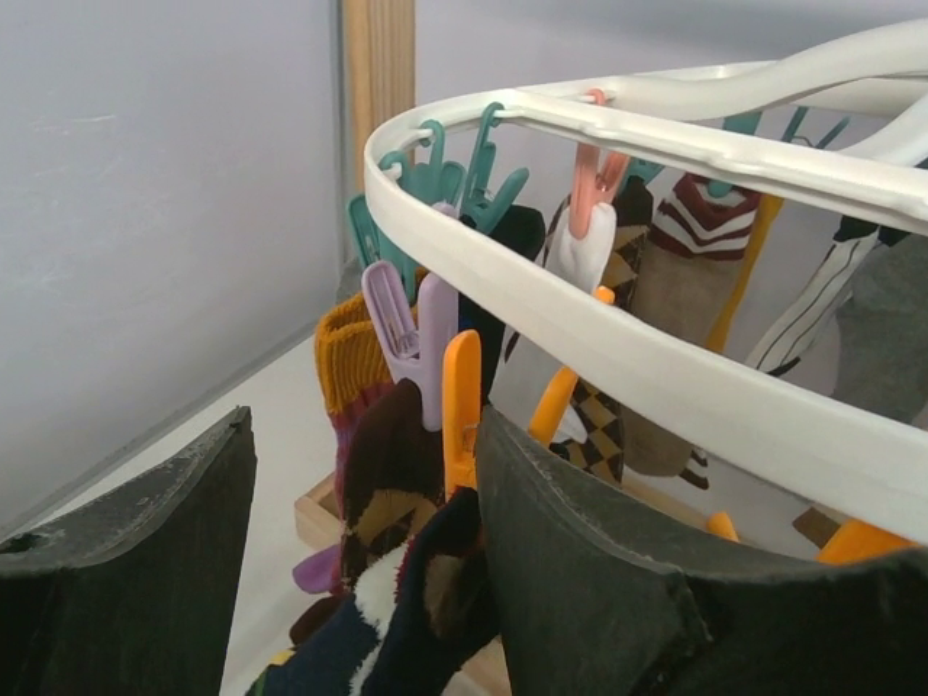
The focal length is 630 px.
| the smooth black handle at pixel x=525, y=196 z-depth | smooth black handle not visible |
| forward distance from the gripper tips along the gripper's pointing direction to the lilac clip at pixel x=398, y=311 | 5.8 centimeters |
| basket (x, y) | no basket in view |
